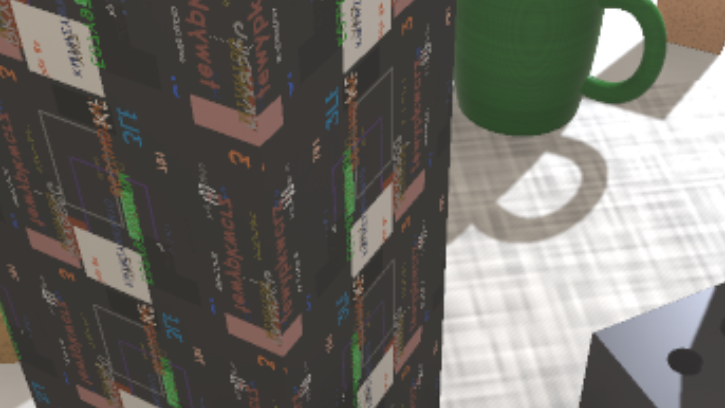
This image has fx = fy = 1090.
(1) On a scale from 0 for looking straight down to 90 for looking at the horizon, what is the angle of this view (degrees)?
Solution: About 49 degrees
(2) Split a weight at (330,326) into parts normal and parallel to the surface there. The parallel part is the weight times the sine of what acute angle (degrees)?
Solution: About 90 degrees
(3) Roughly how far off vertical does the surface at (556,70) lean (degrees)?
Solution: About 4 degrees
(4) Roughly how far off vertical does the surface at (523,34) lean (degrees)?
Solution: About 1 degree
